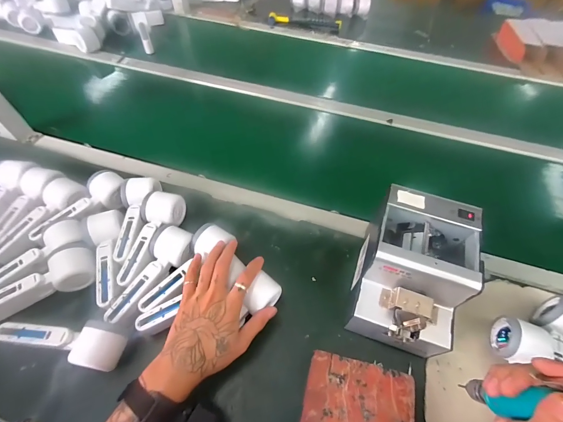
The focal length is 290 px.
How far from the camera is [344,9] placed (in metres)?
1.040

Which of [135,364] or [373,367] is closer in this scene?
[373,367]

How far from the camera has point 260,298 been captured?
0.419 m

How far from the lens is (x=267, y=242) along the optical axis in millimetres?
515

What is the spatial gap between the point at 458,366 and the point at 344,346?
16.4cm

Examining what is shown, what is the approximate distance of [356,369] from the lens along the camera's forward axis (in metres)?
0.371

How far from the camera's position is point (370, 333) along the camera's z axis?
1.387ft

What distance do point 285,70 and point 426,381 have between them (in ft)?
3.945

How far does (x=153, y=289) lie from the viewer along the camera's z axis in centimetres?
43.2

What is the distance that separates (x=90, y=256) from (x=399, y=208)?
1.540 feet

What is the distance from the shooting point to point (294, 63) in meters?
1.222

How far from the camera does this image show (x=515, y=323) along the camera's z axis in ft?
1.272

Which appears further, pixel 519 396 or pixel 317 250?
pixel 317 250

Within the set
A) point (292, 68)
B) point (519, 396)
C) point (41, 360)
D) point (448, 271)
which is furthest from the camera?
point (292, 68)

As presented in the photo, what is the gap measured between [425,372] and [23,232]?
2.149 feet

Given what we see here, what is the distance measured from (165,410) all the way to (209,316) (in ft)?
0.347

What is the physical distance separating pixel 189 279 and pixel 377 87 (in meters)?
1.010

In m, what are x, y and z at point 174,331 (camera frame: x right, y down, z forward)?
(-0.135, 0.152, 0.368)

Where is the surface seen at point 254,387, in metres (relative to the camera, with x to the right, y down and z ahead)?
(-0.037, 0.242, 0.396)

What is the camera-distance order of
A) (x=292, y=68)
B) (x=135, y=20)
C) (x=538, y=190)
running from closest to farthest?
(x=538, y=190) → (x=135, y=20) → (x=292, y=68)

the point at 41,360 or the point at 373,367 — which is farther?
the point at 41,360

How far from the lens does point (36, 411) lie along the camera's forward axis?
375mm

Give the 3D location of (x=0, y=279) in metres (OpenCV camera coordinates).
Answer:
(-0.409, 0.100, 0.433)
